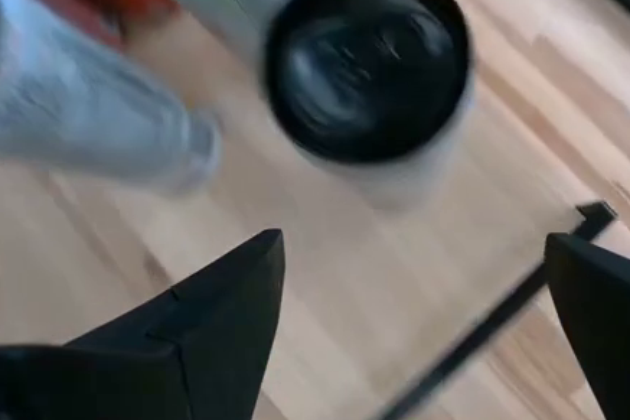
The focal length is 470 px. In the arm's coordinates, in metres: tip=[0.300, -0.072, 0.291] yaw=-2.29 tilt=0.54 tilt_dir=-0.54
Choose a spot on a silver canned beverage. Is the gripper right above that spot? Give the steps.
Silver canned beverage: at (32, 95)
Spot straight below the gripper: (430, 248)
Offset right in the picture ≈ -0.117 m
Offset up in the picture ≈ 0.044 m
Picture right, in the arm's axes = (cos(yaw), sin(yaw)) = (cos(-2.29), sin(-2.29)) = (-0.659, -0.752)
Picture up, in the arm's axes = (-sin(yaw), cos(yaw)) = (0.752, -0.659)
Move = offset right × picture right + offset up × picture up = -0.117 × (-0.659, -0.752) + 0.044 × (0.752, -0.659) = (0.110, 0.059) m
Goal = tip + move = (0.300, -0.072) + (0.110, 0.059) = (0.410, -0.013) m
Length of the move = √(0.110² + 0.059²) = 0.125 m
Lined up (within 0.02 m)? 0.125 ≥ 0.02, so no
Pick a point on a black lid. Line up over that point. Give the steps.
Black lid: at (368, 38)
Spot straight below the gripper: (430, 248)
Offset right in the picture ≈ -0.014 m
Offset up in the picture ≈ 0.053 m
Picture right, in the arm's axes = (cos(yaw), sin(yaw)) = (cos(-2.29), sin(-2.29)) = (-0.659, -0.752)
Picture up, in the arm's axes = (-sin(yaw), cos(yaw)) = (0.752, -0.659)
Move = offset right × picture right + offset up × picture up = -0.014 × (-0.659, -0.752) + 0.053 × (0.752, -0.659) = (0.049, -0.024) m
Goal = tip + move = (0.300, -0.072) + (0.049, -0.024) = (0.349, -0.096) m
Length of the move = √(0.049² + (-0.024)²) = 0.055 m
Lined up before the move (within 0.02 m)? 0.055 ≥ 0.02, so no
